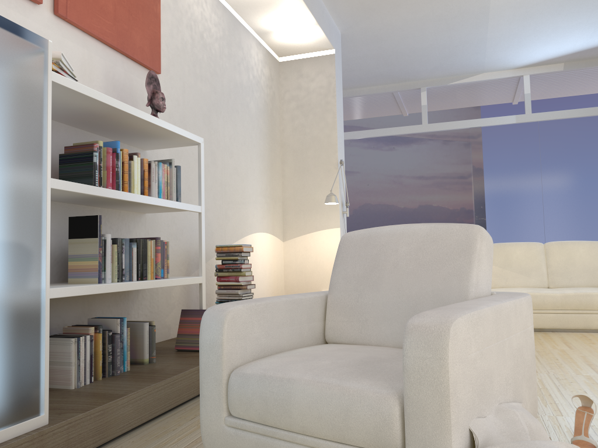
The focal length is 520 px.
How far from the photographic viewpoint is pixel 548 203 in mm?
7757

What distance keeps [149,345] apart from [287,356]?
1.39 metres

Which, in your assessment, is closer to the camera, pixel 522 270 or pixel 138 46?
pixel 138 46

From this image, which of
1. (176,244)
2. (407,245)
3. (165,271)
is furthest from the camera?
(176,244)

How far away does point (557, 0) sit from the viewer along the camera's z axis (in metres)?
5.86

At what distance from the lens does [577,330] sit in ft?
15.6

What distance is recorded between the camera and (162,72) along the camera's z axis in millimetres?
3877

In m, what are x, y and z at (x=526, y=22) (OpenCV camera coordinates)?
(2.80, -2.49, 6.38)

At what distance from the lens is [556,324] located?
4.78 meters

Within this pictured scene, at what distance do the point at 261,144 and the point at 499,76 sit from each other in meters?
4.45

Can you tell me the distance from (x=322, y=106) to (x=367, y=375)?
16.6 feet

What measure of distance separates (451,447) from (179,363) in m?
1.95

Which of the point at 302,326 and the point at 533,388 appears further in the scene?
the point at 302,326

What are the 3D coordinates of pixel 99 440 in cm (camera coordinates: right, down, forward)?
(-78, 85, 204)

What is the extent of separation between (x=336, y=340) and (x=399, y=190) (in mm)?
12145

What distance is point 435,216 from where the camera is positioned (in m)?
14.3

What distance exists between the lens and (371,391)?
1.40 m

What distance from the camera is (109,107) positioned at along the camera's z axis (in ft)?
8.59

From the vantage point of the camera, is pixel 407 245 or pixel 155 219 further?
pixel 155 219

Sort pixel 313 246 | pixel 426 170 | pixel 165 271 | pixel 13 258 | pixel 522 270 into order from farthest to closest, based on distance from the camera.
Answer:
1. pixel 426 170
2. pixel 313 246
3. pixel 522 270
4. pixel 165 271
5. pixel 13 258

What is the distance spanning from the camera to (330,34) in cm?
601

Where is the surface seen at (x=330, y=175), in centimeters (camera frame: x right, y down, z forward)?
(38, -58, 613)

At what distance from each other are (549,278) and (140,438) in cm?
457
